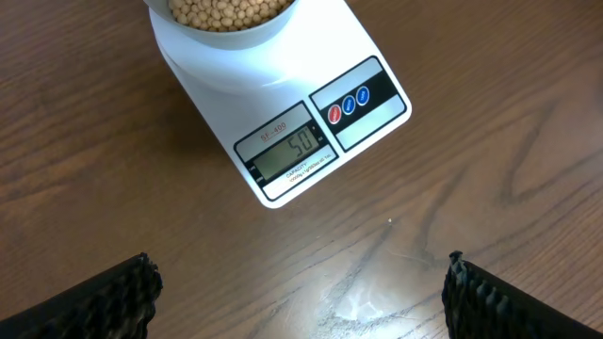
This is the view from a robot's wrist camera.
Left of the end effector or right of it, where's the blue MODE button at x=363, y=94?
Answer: right
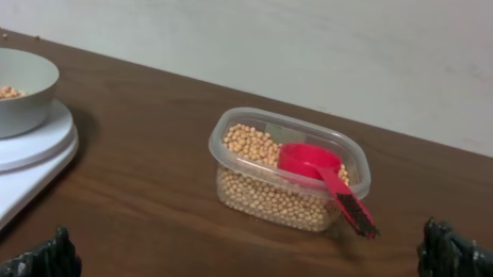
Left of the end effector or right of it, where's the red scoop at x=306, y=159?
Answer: right
